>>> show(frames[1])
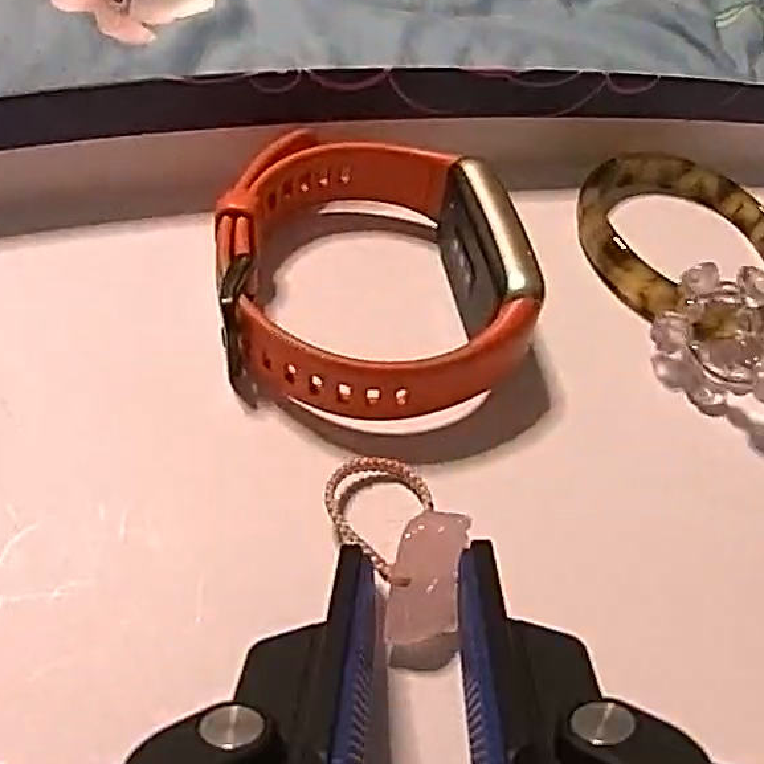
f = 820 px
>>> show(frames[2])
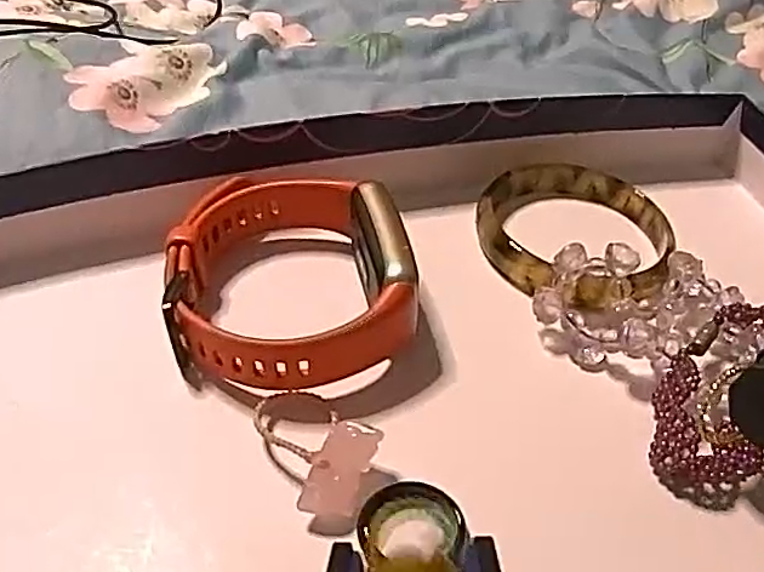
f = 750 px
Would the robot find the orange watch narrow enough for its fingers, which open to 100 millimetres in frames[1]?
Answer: Yep
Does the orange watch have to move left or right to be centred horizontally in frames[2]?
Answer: Right
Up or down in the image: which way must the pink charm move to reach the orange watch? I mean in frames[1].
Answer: Up
